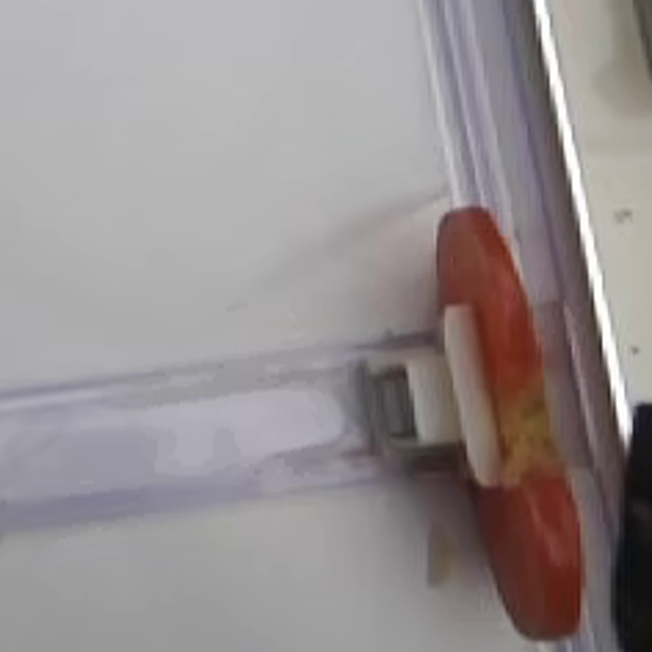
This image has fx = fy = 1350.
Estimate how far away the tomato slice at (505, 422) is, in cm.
28.5
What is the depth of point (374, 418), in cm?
34.1
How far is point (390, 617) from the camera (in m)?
0.336
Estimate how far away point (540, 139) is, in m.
0.353
